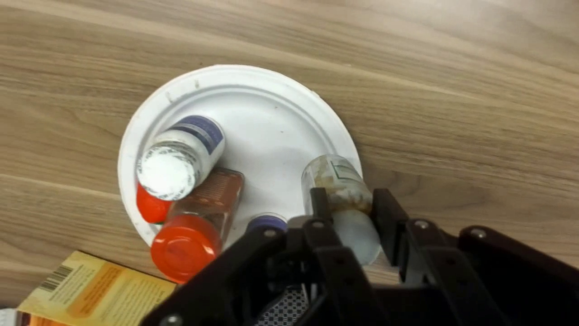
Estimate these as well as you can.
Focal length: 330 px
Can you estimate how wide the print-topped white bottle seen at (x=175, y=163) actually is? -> 0.044 m
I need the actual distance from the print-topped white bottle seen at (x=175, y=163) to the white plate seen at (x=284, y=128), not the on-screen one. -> 0.106 m
